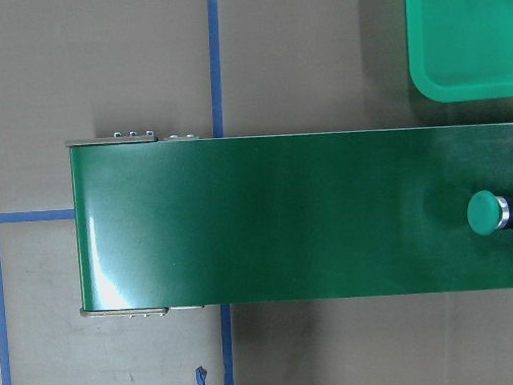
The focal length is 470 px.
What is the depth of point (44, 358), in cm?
50.6
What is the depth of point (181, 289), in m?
0.424
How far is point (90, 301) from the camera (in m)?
0.426
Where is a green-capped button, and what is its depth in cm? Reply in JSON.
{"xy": [483, 212], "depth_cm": 40.4}
